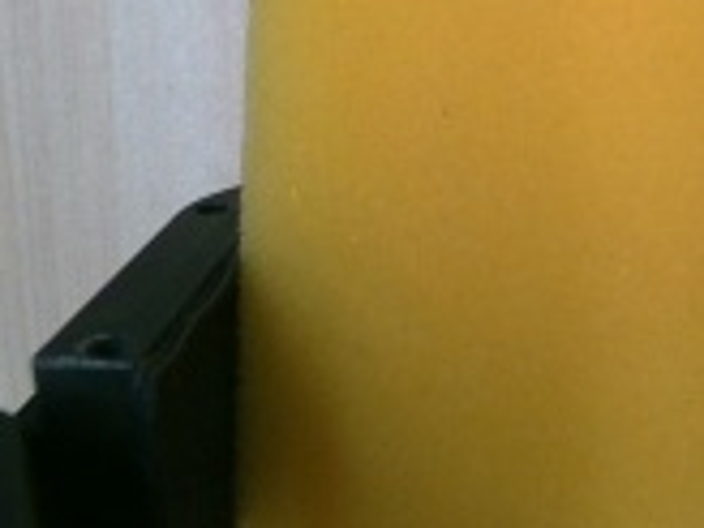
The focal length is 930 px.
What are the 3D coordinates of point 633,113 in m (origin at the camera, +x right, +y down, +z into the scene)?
(0.021, -0.011, 0.067)

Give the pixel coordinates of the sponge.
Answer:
[650, 143]

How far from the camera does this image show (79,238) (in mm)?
192

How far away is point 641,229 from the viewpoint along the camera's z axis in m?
0.068

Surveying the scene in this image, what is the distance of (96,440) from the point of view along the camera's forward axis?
0.072 m

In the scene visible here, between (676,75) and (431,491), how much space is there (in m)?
0.037

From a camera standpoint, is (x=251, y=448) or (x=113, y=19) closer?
(x=251, y=448)

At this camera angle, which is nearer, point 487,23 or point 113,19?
point 487,23

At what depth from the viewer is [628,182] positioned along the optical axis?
0.068 metres

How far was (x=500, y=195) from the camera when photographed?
7.0cm

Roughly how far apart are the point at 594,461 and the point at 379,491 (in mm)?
17

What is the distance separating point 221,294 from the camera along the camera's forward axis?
0.080m

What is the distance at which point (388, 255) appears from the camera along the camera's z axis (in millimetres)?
73

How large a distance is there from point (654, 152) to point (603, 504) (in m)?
0.027

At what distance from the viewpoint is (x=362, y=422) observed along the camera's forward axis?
7.6cm

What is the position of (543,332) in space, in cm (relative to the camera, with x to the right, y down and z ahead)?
(1.5, 0.5, 7.1)

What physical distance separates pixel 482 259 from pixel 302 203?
1.5cm
